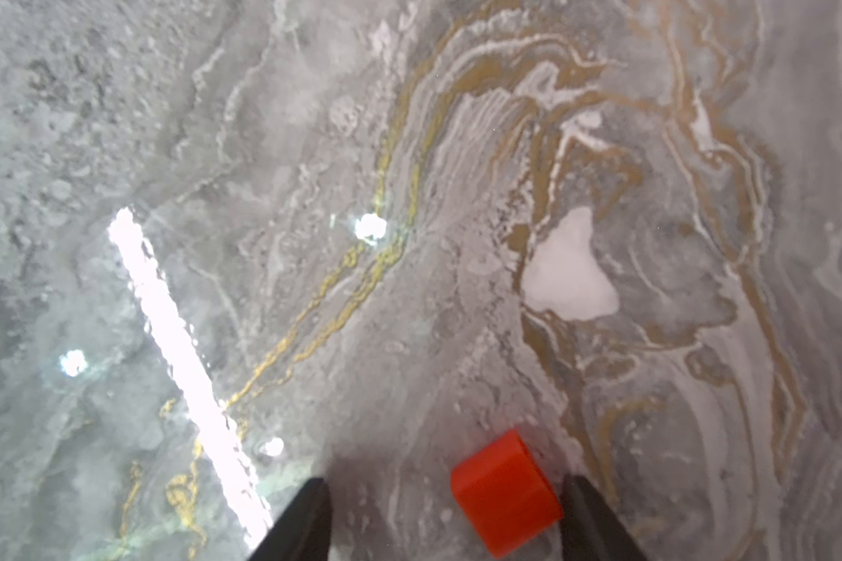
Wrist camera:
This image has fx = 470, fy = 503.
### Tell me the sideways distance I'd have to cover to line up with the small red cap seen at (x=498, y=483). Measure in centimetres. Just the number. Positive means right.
+1.0

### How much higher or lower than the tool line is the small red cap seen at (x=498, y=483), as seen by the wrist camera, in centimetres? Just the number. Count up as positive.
+0.9

